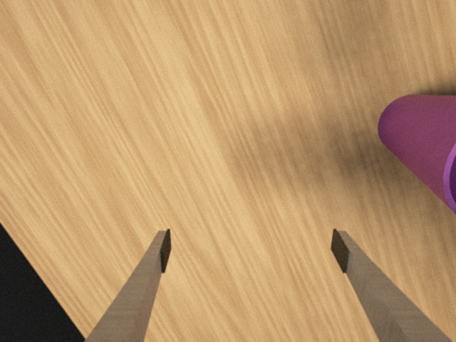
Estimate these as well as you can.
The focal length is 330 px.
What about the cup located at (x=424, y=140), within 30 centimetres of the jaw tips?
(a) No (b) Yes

(b)

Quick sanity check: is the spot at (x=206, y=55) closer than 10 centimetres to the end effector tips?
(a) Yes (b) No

(b)

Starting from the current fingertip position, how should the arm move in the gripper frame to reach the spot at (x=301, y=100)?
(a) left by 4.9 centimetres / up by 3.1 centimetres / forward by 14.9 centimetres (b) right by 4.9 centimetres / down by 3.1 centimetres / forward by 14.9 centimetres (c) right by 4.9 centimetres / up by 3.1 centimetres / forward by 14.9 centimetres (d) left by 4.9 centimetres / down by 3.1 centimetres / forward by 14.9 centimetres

(c)

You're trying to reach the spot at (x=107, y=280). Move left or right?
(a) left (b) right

(a)

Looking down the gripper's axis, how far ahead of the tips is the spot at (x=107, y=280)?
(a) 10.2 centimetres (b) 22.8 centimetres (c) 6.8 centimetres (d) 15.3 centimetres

(d)

